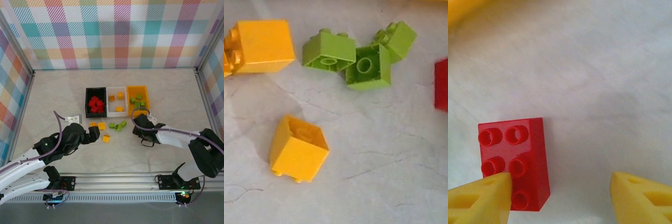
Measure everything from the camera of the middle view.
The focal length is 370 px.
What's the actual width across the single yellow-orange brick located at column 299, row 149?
~4.0 centimeters
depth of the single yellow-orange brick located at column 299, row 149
~25.2 centimeters
